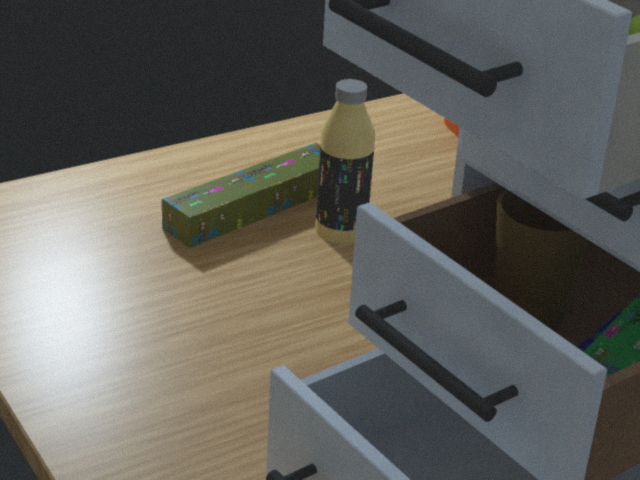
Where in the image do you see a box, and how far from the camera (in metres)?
(242, 197), 1.334 metres

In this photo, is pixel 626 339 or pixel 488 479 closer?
pixel 626 339

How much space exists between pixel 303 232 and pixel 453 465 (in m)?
0.39

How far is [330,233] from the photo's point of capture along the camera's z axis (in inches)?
52.50

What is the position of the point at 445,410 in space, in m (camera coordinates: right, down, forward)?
(0.105, 0.143, 1.095)

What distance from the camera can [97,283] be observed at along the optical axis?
4.107 ft

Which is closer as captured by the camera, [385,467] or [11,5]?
[385,467]

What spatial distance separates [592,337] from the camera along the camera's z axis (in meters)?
0.97

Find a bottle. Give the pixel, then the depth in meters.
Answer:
[344, 163], 1.288 meters

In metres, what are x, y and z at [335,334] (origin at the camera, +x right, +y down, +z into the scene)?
(0.014, 0.087, 1.202)

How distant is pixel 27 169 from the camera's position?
10.188 feet

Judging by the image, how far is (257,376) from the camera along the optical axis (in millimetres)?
1143

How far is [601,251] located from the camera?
109.8cm

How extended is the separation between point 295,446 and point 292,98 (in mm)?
2598

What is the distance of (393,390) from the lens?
3.441ft

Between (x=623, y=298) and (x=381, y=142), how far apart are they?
54.3cm

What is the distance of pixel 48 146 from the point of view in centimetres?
320.8

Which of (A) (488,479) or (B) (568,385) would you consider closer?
(B) (568,385)

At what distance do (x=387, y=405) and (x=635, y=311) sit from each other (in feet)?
0.71
